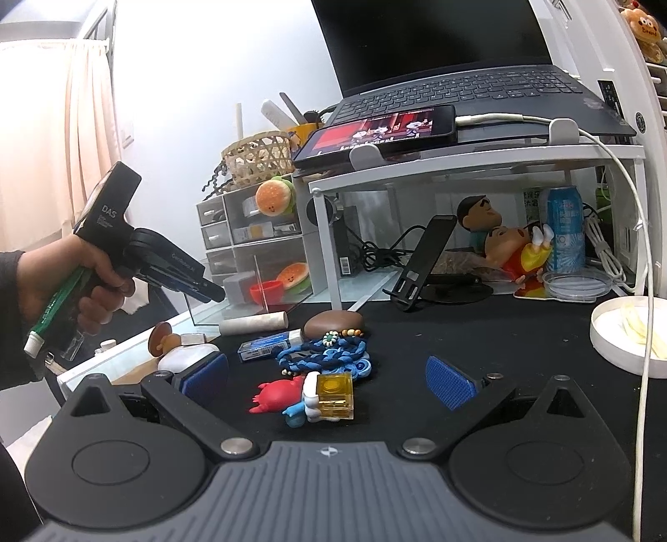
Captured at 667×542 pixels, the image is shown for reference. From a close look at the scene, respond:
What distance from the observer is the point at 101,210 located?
0.212m

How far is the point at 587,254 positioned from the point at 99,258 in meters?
0.556

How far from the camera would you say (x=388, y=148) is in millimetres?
252

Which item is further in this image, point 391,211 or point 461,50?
point 391,211

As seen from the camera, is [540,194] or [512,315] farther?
[540,194]

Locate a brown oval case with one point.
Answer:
(334,324)

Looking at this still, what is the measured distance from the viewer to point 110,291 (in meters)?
0.238

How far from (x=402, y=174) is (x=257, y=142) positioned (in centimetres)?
26.3

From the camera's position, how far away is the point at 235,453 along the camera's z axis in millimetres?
52

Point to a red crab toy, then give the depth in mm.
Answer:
(277, 394), 168 mm

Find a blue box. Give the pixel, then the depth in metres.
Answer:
(265, 347), 0.271 metres

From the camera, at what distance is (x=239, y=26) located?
556 mm

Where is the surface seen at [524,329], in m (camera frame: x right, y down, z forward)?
(0.164, 0.040, 0.221)

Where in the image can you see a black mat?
(480, 334)

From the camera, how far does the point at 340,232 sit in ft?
1.710

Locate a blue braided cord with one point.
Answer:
(325, 355)

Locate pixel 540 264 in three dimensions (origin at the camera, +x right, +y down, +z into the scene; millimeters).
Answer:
(262, -22, 319)

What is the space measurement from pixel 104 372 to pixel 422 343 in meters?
0.368

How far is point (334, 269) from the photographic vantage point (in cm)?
31.6

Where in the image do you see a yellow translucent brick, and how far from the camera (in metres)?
[336, 396], 0.162 metres

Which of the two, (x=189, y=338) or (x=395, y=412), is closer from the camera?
(x=395, y=412)

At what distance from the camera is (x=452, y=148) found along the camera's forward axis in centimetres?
22.9

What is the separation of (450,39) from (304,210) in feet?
1.174
